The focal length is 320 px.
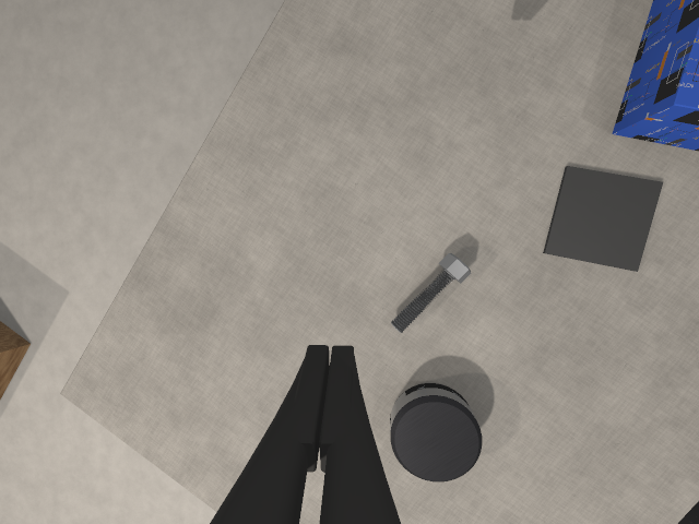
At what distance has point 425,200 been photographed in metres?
0.319

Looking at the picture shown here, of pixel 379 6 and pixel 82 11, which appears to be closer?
pixel 379 6

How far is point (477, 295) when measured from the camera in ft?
1.049

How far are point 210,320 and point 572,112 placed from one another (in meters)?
0.420

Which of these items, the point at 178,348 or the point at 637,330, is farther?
the point at 178,348

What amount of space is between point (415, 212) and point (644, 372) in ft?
0.877

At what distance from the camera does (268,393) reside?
353mm

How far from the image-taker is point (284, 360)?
34.8cm

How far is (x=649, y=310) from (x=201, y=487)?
0.507 metres

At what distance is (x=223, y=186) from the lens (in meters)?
0.343

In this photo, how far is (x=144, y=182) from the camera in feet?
3.793

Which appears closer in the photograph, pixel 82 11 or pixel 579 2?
pixel 579 2

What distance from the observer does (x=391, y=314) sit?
13.03 inches

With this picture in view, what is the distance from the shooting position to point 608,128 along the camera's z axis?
0.972 ft

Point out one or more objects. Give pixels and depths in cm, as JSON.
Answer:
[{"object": "bolt", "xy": [416, 306], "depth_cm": 31.1}, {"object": "can", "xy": [435, 432], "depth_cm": 29.8}, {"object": "tile", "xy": [602, 217], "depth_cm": 29.8}]

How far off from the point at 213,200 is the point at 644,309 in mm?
443

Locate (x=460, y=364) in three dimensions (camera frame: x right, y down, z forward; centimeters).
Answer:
(11.3, 10.4, 32.6)

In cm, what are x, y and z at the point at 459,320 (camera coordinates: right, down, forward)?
(11.1, 5.9, 32.3)
